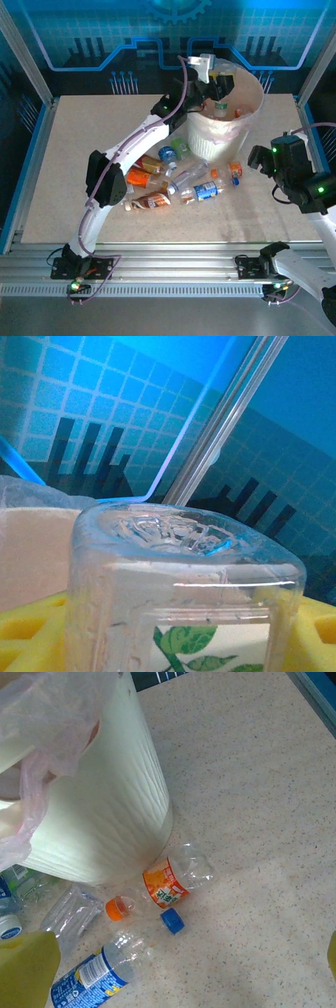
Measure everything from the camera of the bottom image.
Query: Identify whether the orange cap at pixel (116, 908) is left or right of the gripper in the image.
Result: To bring the tool in line with the orange cap at pixel (116, 908), nudge it left.
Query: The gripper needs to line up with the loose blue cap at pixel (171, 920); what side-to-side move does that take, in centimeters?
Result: Relative to the jaws, the side-to-side position of the loose blue cap at pixel (171, 920) is 2.3 centimeters to the left.
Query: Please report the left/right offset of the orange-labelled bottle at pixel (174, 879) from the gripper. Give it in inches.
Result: Relative to the jaws, the side-to-side position of the orange-labelled bottle at pixel (174, 879) is 0.8 inches to the left.
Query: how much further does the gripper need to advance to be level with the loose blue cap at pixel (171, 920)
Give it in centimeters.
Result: Along the gripper's pointing direction, the loose blue cap at pixel (171, 920) lies ahead of the fingertips by 19.3 centimeters.
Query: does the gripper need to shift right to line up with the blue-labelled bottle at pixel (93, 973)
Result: No
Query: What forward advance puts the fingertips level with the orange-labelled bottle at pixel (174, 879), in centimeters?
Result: The remaining forward travel before the fingers are even with the orange-labelled bottle at pixel (174, 879) is 22.1 centimeters.
